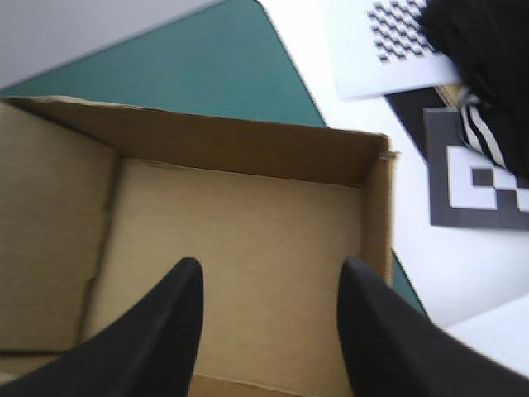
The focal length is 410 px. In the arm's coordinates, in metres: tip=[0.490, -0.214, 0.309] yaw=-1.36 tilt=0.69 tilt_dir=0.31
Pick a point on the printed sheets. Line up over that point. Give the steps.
Printed sheets: pixel (397, 42)
Spot straight below the gripper: (285, 307)
Gap right in the picture ≈ 0.116 m
Gap up in the picture ≈ 0.267 m
Picture right, in the arm's axes = (cos(yaw), sin(yaw)) = (cos(-1.36), sin(-1.36)) = (0.209, -0.978)
Picture up, in the arm's axes = (-sin(yaw), cos(yaw)) = (0.978, 0.209)
Move = gap right × picture right + gap up × picture up = 0.116 × (0.209, -0.978) + 0.267 × (0.978, 0.209) = (0.285, -0.058) m
Goal = tip + move = (0.490, -0.214) + (0.285, -0.058) = (0.775, -0.272) m
Length of the move = √(0.285² + (-0.058)²) = 0.291 m
Lined up before the move (within 0.02 m)? 0.291 ≥ 0.02, so no
